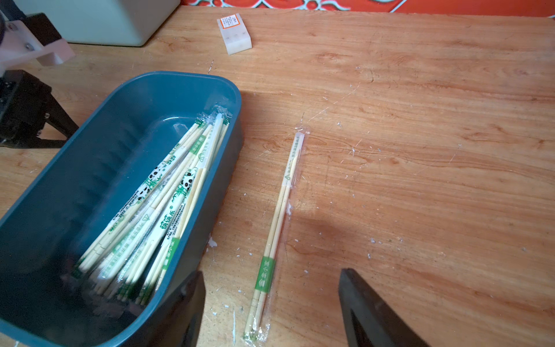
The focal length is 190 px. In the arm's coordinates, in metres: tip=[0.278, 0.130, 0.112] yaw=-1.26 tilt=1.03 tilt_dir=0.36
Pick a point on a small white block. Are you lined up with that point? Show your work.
Small white block: pixel (234, 31)
Spot straight below the gripper: (281, 290)
Gap right in the image ~ -0.081 m
Gap up in the image ~ 0.399 m
Image right, in the arm's axes = (cos(yaw), sin(yaw)) = (cos(-1.26), sin(-1.26)) = (0.306, -0.952)
Image up, in the arm's axes = (-sin(yaw), cos(yaw)) = (0.952, 0.306)
Move = gap right * image right + gap up * image up = -0.081 * (0.306, -0.952) + 0.399 * (0.952, 0.306) = (0.355, 0.199) m
New position = tip + move = (0.278, 0.130) + (0.355, 0.199) = (0.633, 0.329) m
Length of the move = sqrt(0.355**2 + 0.199**2) = 0.407 m
Lined up (within 0.02 m)? 0.407 >= 0.02, so no
